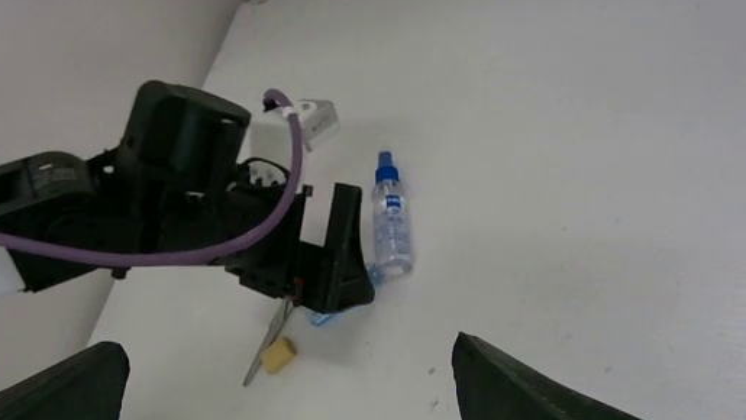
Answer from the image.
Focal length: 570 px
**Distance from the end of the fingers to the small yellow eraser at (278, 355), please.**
approximately 40.5 centimetres

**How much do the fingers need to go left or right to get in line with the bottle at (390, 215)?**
7.9 centimetres to the right

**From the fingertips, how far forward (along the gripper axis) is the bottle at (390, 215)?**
approximately 28.6 centimetres

